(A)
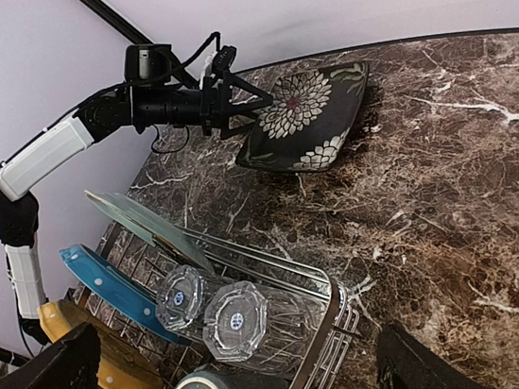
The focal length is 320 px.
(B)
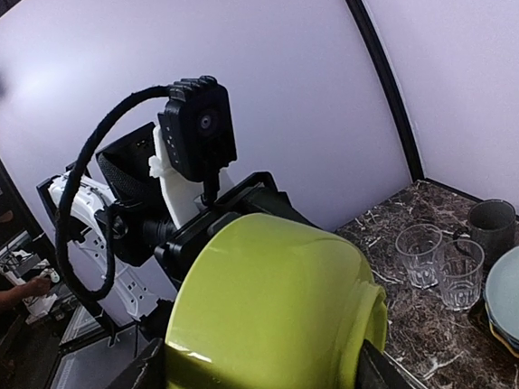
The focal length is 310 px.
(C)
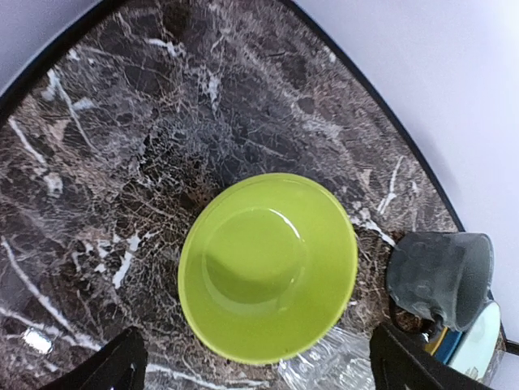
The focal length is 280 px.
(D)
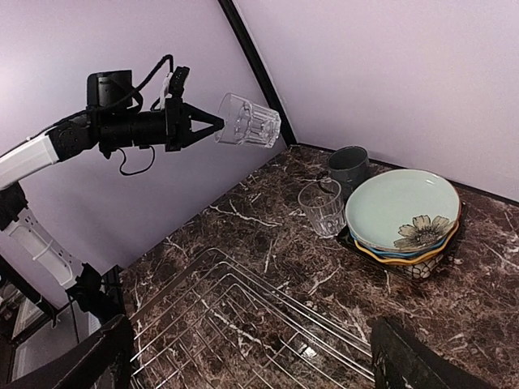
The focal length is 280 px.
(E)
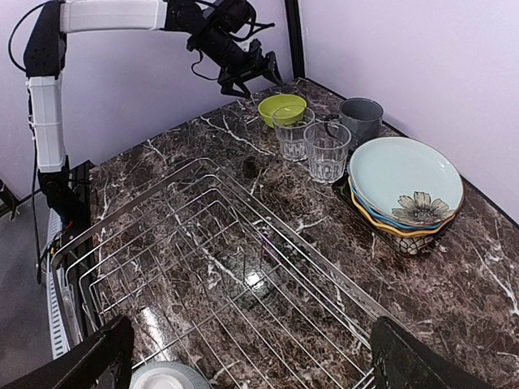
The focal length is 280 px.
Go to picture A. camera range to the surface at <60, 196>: 29.4 inches.
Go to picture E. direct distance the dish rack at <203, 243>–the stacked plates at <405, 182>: 13.9 inches.
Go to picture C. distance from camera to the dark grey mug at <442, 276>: 7.3 inches.
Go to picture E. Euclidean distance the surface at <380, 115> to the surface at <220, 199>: 13.8 inches.
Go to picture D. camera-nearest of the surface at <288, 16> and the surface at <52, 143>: The surface at <52, 143>.
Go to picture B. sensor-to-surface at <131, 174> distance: 9.0 inches.
